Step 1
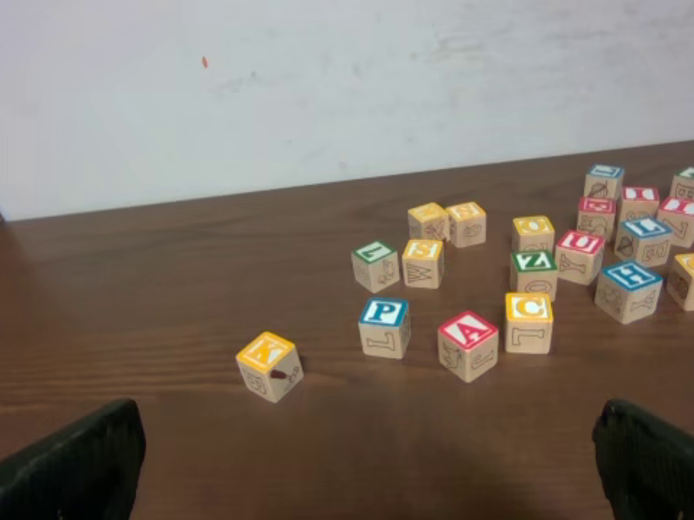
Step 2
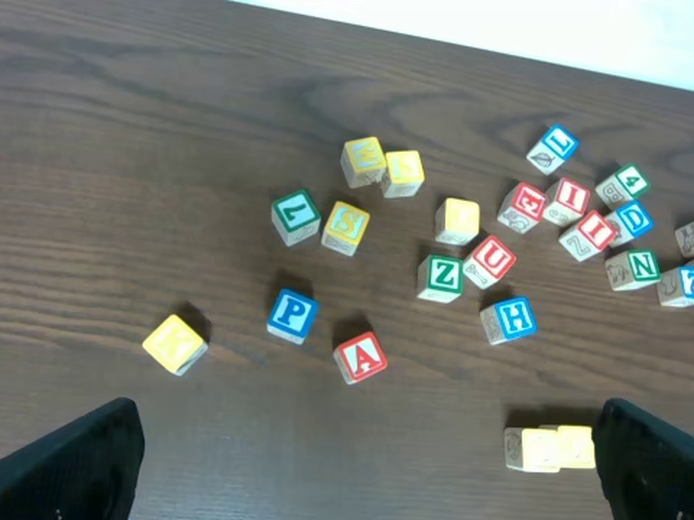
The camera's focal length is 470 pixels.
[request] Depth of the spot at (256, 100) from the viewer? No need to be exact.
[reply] Approx. 0.44 m.
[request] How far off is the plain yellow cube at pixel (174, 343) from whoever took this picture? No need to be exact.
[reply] Approx. 0.33 m.
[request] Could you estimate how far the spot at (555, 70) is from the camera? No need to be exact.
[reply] Approx. 0.51 m.
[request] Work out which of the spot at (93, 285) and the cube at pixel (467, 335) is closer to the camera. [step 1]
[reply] The cube at pixel (467, 335).
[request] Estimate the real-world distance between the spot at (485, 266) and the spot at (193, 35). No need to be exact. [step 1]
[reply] Approx. 0.42 m.
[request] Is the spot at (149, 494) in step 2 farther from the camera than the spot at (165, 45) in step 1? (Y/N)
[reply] N.
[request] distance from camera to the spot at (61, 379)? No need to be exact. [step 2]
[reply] Approx. 0.34 m.
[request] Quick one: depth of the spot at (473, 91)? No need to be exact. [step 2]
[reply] Approx. 0.48 m.
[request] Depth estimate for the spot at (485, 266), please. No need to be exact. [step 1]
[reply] Approx. 0.41 m.
